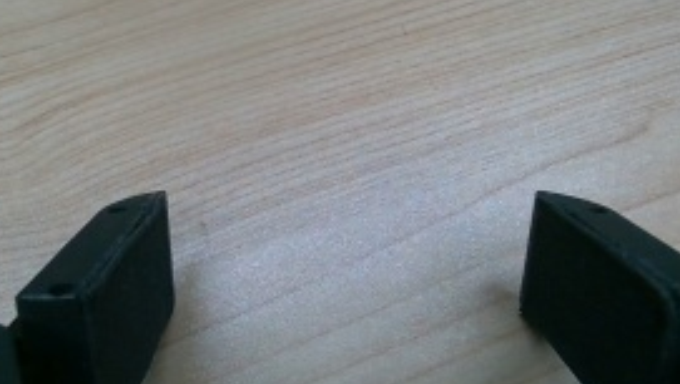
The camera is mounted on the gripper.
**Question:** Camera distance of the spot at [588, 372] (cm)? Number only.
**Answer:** 7.9

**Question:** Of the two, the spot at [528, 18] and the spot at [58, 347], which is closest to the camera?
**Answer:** spot at [58, 347]

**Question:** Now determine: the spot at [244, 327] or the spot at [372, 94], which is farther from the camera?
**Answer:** spot at [372, 94]

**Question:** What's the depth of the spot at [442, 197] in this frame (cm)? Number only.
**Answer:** 11.9

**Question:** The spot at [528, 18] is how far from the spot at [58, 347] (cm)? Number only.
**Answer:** 13.5

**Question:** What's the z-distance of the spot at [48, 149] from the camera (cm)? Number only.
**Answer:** 11.8

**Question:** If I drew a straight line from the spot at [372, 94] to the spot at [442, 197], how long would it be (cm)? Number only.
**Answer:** 3.1

